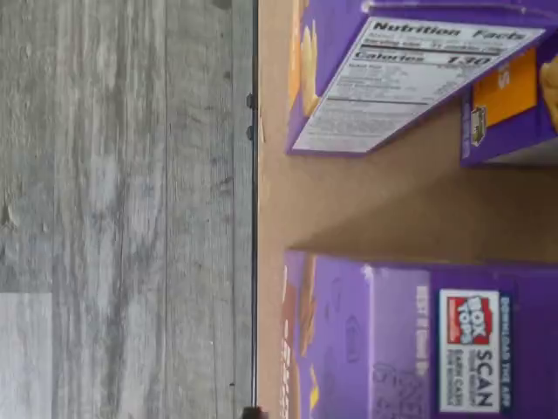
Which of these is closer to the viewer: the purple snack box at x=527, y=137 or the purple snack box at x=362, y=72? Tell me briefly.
the purple snack box at x=362, y=72

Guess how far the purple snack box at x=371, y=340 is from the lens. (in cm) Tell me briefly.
It's about 10.9 centimeters away.

